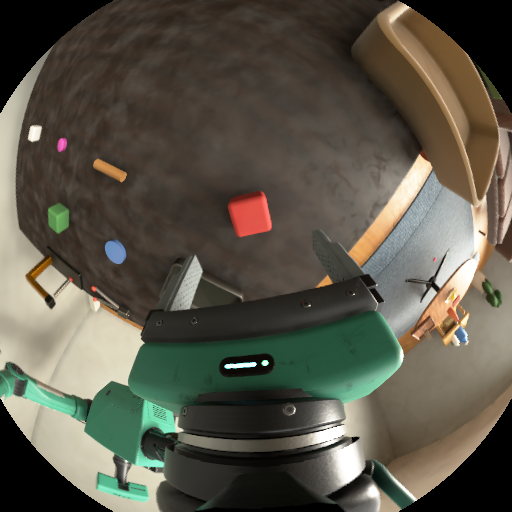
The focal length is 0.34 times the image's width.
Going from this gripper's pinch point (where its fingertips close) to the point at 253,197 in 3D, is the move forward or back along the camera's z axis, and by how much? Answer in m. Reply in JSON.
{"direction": "forward", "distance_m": 0.025}

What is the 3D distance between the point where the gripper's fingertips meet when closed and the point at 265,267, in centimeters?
11.9

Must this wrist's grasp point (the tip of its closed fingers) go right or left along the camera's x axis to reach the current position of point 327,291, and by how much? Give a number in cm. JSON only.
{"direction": "right", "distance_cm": 3.3}

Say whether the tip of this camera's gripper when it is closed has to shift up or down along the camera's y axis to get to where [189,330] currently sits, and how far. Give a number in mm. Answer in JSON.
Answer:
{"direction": "down", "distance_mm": 37}

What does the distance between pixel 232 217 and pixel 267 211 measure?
4.1cm

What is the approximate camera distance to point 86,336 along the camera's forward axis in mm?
1160

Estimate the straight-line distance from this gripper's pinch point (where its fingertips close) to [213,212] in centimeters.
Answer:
10.3

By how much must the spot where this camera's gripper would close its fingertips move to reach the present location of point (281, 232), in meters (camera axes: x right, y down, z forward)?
(0.038, -0.030, 0.085)

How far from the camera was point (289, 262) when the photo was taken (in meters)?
0.277

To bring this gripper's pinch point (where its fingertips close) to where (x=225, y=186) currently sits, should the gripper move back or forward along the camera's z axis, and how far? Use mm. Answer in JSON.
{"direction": "forward", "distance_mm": 49}

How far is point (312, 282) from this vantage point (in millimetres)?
300

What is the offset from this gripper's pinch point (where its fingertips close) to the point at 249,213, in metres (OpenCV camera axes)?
(-0.005, -0.044, 0.031)

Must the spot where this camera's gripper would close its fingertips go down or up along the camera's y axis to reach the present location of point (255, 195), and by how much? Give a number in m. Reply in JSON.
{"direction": "up", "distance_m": 0.065}

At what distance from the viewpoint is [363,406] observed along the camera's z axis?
239.7cm

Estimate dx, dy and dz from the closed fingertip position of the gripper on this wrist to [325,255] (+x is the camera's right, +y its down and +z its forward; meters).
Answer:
(0.054, 0.004, -0.040)

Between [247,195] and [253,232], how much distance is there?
0.046 meters

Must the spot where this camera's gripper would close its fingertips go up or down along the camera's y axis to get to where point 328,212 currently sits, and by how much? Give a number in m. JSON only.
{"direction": "up", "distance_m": 0.059}

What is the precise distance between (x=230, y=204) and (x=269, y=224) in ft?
0.167

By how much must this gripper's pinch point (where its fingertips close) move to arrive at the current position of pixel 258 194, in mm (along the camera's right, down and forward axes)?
(5, -67, 30)

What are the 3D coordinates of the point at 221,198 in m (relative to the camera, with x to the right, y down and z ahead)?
(-0.046, -0.076, 0.222)
